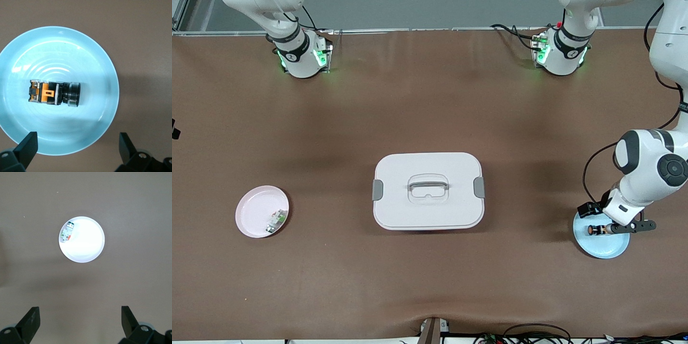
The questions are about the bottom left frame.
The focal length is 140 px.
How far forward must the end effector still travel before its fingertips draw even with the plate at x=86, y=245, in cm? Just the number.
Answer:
42.3
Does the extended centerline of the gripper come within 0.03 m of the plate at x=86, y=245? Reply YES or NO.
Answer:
NO
